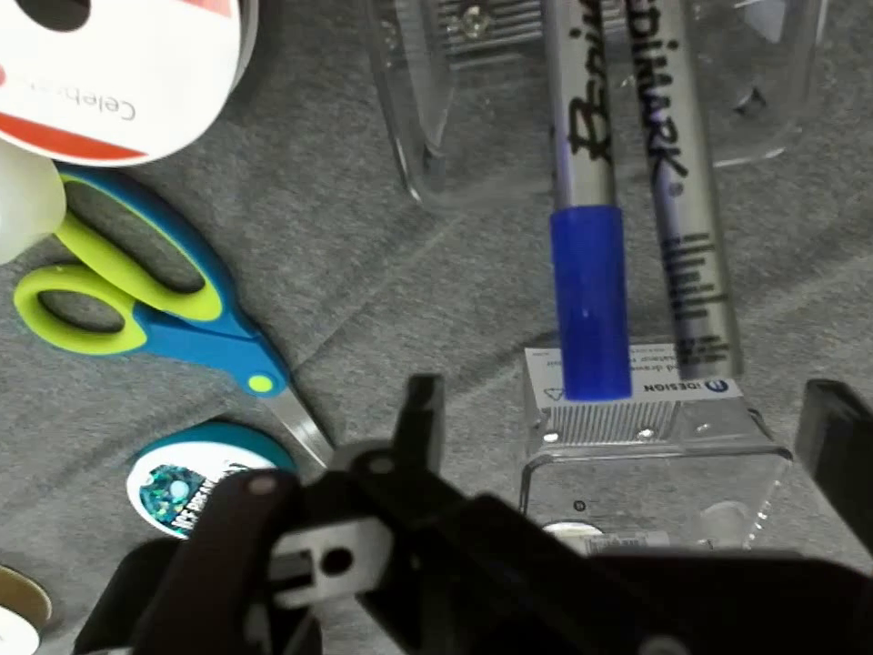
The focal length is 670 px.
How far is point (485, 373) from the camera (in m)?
0.32
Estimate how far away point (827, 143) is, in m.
0.26
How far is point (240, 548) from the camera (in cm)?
9.3
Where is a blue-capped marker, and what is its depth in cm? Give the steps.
Position in the image: (587, 216)
Edge pixels: (555, 202), (615, 199)
Size in the image = √((615 - 555)² + (202 - 199)²) = 60 px
Real size ≈ 1.4 cm
Distance from the camera = focal length · real size / size in the image = 670 · 1.4 / 60 = 15.6 cm
